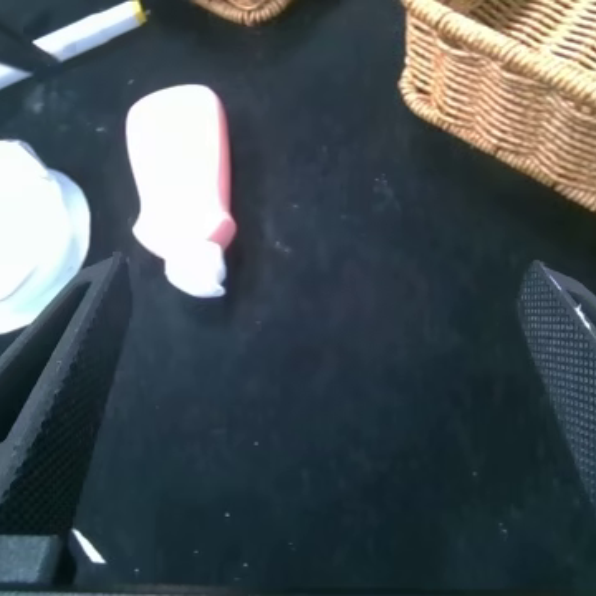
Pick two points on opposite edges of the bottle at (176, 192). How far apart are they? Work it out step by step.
Actual span: about 4.7 cm
Edges: (140, 196), (229, 188)
Span in pixels = sqrt((229 - 140)^2 + (196 - 188)^2) = 89 px
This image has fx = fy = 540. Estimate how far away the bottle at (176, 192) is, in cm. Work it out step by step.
Depth = focal length * actual span / span in pixels = 540 * 4.7 / 89 = 28.5 cm
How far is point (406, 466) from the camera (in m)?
0.23
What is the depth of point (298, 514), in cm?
23.1
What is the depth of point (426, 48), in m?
0.25
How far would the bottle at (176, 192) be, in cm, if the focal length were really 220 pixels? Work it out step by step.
Depth = focal length * actual span / span in pixels = 220 * 4.7 / 89 = 11.6 cm
